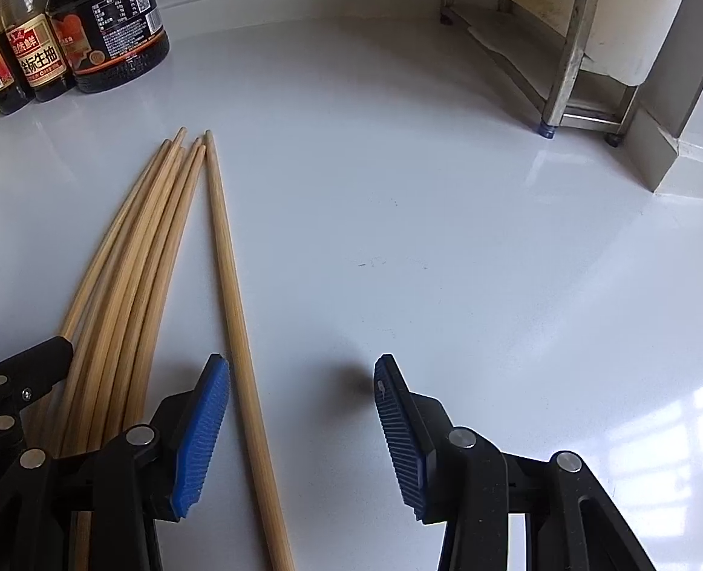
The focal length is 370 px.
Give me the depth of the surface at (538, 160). 20.0 cm
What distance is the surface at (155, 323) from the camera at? 13.5 cm
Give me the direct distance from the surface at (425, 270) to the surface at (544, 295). 5.7 cm
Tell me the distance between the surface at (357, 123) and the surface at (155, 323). 15.9 cm
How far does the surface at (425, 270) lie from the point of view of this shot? 15.6 cm
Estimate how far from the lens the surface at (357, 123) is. 20.9 cm
